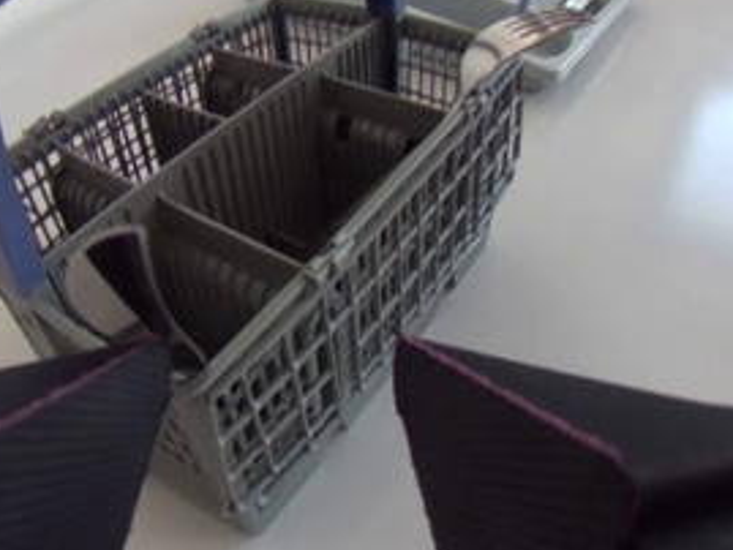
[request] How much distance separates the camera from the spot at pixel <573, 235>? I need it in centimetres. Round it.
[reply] 35 centimetres
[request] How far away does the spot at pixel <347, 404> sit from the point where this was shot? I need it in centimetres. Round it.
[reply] 25 centimetres
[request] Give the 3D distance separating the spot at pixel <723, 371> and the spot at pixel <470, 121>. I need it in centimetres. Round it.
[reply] 19 centimetres
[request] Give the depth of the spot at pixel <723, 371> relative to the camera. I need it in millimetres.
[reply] 281 millimetres
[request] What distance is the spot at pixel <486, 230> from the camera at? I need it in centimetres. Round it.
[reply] 33 centimetres
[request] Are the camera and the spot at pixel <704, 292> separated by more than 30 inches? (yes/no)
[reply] no
